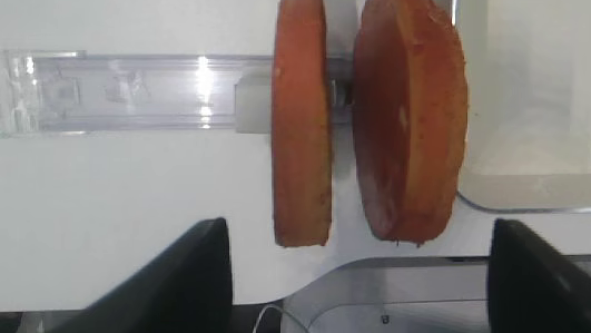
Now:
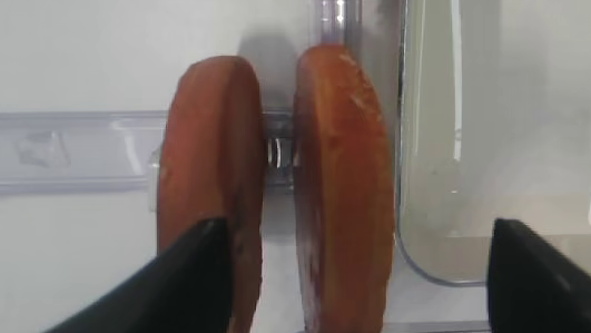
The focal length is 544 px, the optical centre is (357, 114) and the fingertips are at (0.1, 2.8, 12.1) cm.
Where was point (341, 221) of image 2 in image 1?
[425, 113]
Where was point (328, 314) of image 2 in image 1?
[410, 198]
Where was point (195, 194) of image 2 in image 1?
[306, 87]
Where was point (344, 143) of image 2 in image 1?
[426, 49]
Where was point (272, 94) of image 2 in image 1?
[331, 41]
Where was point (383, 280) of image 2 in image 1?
[456, 168]
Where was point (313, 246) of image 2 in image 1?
[386, 154]
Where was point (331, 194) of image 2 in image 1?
[416, 90]
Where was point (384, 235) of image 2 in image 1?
[460, 127]
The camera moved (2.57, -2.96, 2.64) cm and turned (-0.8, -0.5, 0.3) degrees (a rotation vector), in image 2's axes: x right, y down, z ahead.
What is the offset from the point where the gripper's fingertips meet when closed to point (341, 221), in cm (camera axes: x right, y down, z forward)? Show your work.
Match in image 1: (425, 113)
Lens distortion: small
With the camera's turn undone = (425, 113) rotated by (0.8, 0.5, -0.3) degrees = (430, 105)
Shift in y = 105 - 221 = -116 px
Pixels from centre = 105 - 114 = -9 px
Depth = (focal length × move down - pixels from centre × move ahead) / shift = (544 × (-2.96) - (-9) × 2.64) / (-116) = (-1610.24 - (-23.76)) / (-116) = -1586.48 / (-116) = 13.7 cm
Right of the camera = (x - centre x) × depth / focal length = (341 - 357) × 13.7 / 544 = -0.4 cm
Down from the camera = (y - centre y) × depth / focal length = (221 - 114) × 13.7 / 544 = 2.7 cm
Offset = (right, down, depth) - fingertips = (-0.4, 2.7, 13.7) - (0.1, 2.8, 12.1) = (-0.5, -0.1, 1.6) cm
Would the fingertips close on that exact spot? no
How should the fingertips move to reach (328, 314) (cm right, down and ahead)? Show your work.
Match in image 1: (410, 198)
Lens distortion: small
With the camera's turn undone = (410, 198) rotated by (0.8, 0.5, -0.3) degrees = (415, 190)
Shift in y = 190 - 314 = -124 px
Pixels from centre = 190 - 114 = 76 px
Depth = (focal length × move down - pixels from centre × move ahead) / shift = (544 × (-2.96) - 76 × 2.64) / (-124) = (-1610.24 - 200.64) / (-124) = -1810.88 / (-124) = 14.6 cm
Right of the camera = (x - centre x) × depth / focal length = (328 - 357) × 14.6 / 544 = -0.8 cm
Down from the camera = (y - centre y) × depth / focal length = (314 - 114) × 14.6 / 544 = 5.4 cm
Offset = (right, down, depth) - fingertips = (-0.8, 5.4, 14.6) - (0.1, 2.8, 12.1) = (-0.9, 2.6, 2.5) cm
Would the fingertips close on that exact spot? no
